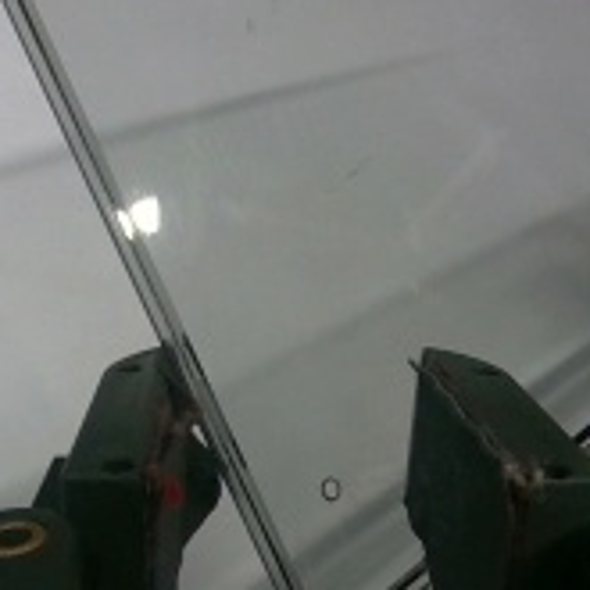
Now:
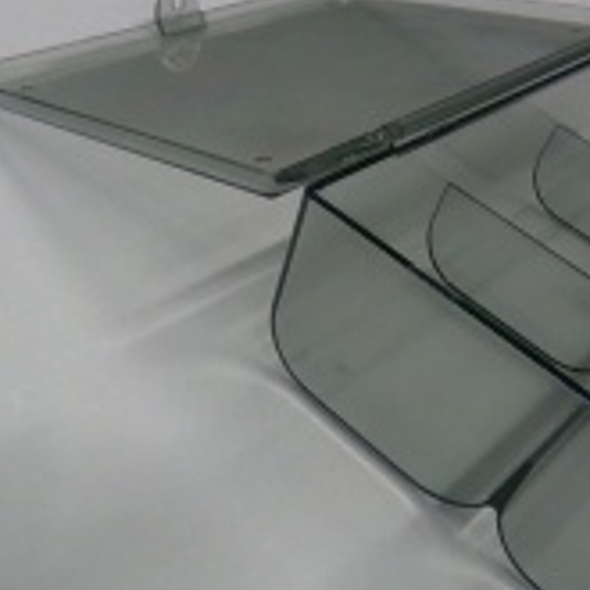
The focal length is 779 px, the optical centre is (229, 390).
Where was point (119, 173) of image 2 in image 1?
hidden
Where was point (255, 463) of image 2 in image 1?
out of view
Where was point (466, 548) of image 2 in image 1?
out of view
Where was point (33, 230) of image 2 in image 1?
out of view
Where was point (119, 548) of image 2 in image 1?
out of view
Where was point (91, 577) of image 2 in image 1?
out of view
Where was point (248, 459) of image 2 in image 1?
out of view
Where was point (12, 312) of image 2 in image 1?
out of view
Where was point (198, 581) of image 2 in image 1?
out of view
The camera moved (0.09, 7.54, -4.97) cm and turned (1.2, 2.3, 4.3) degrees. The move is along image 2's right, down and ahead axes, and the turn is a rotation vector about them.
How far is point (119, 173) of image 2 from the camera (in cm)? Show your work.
Match in image 1: hidden, so can't triangulate
Estimated depth ≈ 21.2 cm
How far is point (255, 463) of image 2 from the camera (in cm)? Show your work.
Match in image 1: out of view, so can't triangulate
Estimated depth ≈ 15.7 cm
